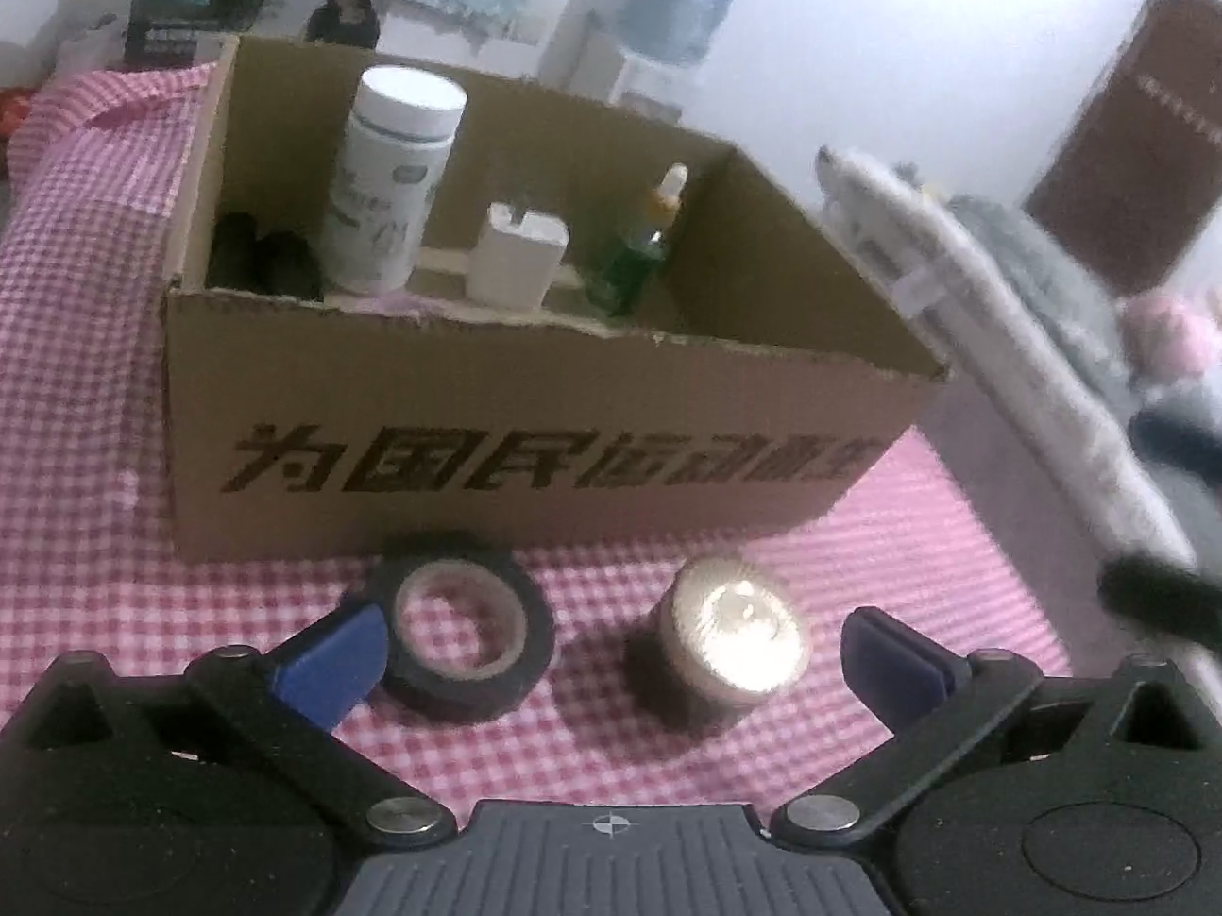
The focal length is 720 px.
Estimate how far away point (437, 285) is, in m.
0.361
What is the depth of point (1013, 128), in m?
2.353
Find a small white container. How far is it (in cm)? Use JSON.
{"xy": [517, 255], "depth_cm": 34.9}
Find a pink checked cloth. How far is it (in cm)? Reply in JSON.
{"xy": [47, 406], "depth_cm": 20.7}
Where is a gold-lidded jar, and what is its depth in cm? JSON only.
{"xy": [731, 636], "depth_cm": 22.6}
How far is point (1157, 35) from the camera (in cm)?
195.9
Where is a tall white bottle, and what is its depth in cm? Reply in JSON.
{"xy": [394, 179], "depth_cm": 29.0}
